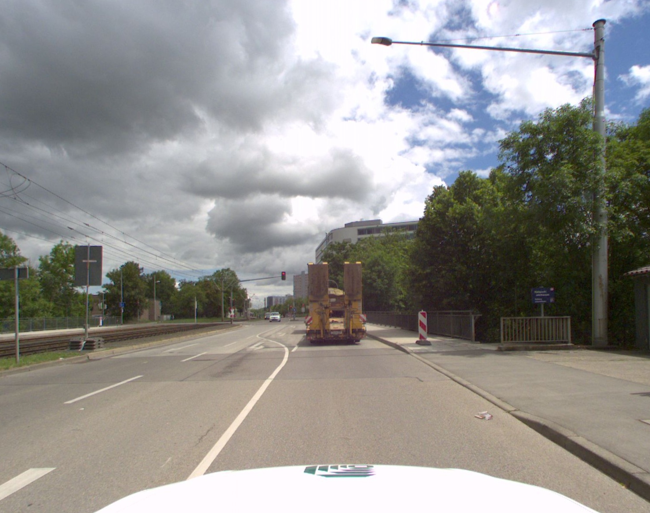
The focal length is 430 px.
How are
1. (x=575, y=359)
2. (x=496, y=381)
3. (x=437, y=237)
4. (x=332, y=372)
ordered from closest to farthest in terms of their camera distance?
(x=496, y=381) → (x=332, y=372) → (x=575, y=359) → (x=437, y=237)

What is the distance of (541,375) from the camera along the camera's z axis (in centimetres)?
835

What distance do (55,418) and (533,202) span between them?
47.1ft

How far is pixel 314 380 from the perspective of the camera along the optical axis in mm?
9007

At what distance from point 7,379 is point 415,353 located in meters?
11.1

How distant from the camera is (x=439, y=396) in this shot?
7.04 metres

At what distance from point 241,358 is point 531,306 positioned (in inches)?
455

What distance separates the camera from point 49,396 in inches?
307

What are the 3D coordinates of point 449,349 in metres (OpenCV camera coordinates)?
(4.22, 3.12, 14.04)

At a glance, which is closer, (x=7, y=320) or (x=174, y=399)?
(x=174, y=399)

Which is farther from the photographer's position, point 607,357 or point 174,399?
point 607,357

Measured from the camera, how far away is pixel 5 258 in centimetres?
4774

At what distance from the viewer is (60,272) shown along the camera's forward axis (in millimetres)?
47047

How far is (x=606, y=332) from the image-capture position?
46.6ft

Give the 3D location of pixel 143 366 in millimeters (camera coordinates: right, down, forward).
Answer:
(-5290, 3177, 12293)

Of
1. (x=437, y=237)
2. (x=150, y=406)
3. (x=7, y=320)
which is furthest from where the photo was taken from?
(x=7, y=320)

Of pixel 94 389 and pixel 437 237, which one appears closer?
pixel 94 389

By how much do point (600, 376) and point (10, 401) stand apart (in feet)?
35.8

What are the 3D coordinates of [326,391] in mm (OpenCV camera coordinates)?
(34, 2468, 7629)

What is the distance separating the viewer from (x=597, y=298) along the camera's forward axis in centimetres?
1438

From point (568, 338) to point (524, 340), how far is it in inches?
105

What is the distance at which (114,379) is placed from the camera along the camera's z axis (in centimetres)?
952

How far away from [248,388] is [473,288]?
20264 mm
